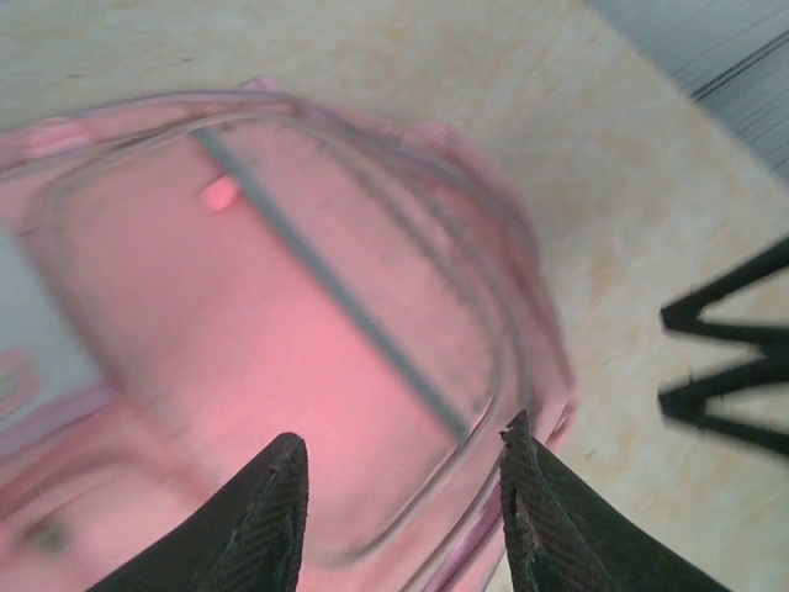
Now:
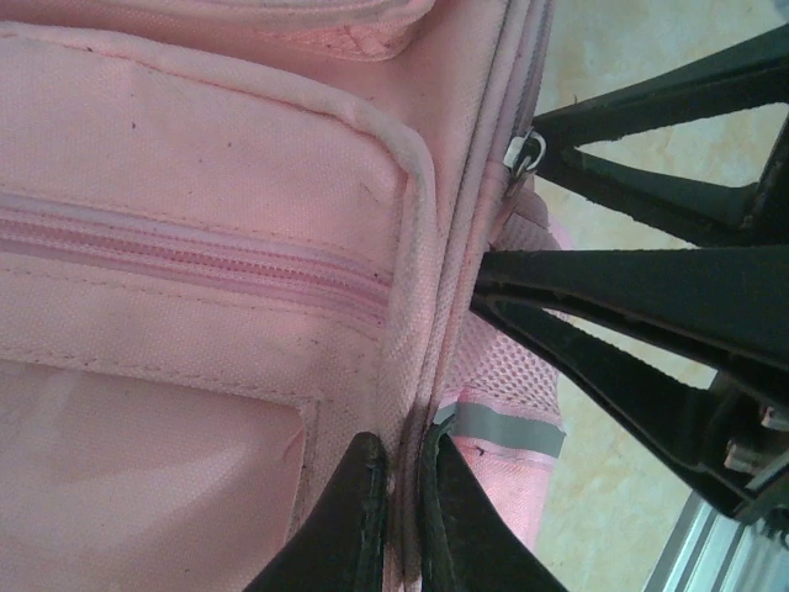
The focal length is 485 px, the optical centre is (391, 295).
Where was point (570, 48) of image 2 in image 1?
[596, 247]
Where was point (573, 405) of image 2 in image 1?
hidden
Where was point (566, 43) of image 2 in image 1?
[593, 244]
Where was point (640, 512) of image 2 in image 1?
out of view
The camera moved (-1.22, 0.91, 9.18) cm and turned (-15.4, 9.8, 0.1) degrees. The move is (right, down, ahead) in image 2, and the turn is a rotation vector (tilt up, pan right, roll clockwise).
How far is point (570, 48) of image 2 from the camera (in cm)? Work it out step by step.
In image 1: (596, 247)
Lens distortion: small
Without the rotation = (596, 247) rotated by (15.4, -9.8, -0.1) degrees = (513, 115)
Parallax in y = 115 - 48 = 67 px
Pixels from centre = 115 - 295 = -180 px
Depth = (focal length * move down - pixels from centre * move ahead) / parallax = (485 * 0.91 - (-180) * 9.18) / 67 = (441.35 - (-1652.4)) / 67 = 2093.75 / 67 = 31.2 cm
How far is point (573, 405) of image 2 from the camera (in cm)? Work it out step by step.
In image 1: hidden, so can't triangulate
Estimated depth ≈ 27.8 cm
